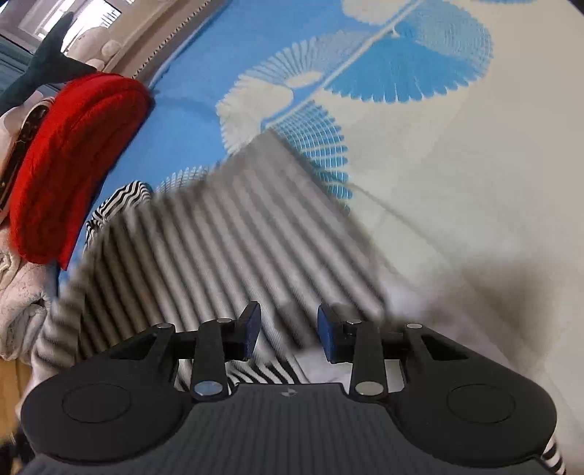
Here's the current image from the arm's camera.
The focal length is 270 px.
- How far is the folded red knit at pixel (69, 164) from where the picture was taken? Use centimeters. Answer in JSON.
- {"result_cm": 48.1}
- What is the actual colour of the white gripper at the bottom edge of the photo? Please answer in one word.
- Black.
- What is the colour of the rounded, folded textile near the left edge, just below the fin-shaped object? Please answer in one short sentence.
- The folded textile is red.
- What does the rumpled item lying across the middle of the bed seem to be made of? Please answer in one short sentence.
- It seems to be made of soft fabric.
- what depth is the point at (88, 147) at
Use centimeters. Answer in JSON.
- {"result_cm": 49.5}
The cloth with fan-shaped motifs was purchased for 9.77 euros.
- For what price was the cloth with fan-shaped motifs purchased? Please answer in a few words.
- 9.77 euros.
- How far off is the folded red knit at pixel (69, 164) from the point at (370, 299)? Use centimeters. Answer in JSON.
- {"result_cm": 69.9}
